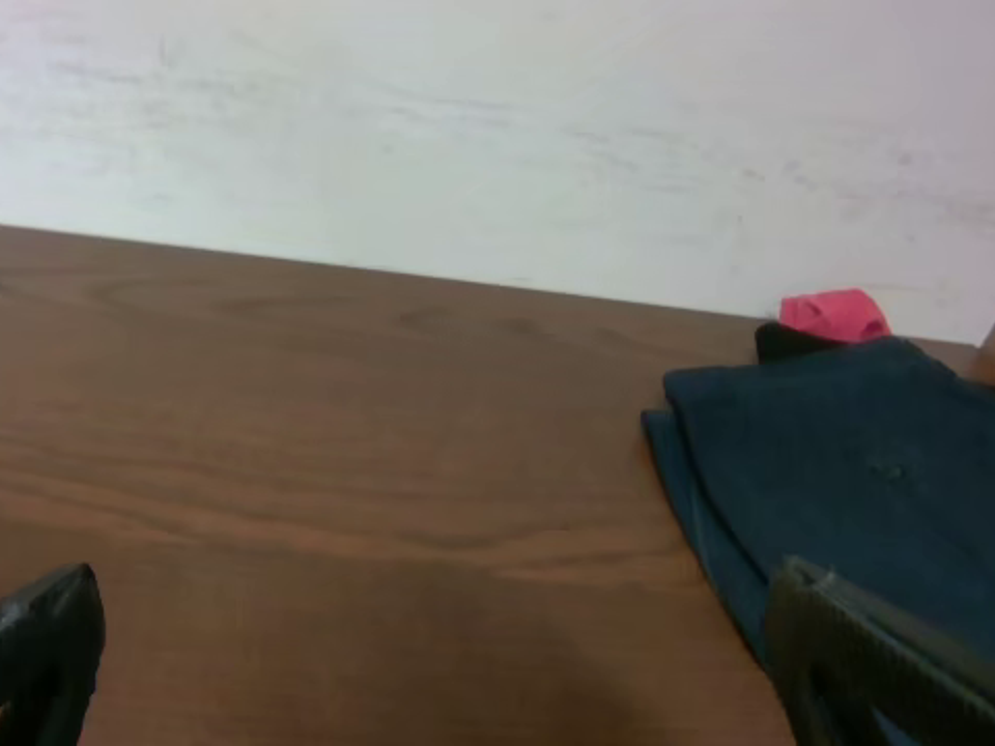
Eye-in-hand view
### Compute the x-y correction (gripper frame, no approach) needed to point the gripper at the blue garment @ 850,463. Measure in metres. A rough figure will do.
0.23 metres to the right, then 0.13 metres down

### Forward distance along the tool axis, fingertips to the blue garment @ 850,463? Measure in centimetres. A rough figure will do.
24 centimetres

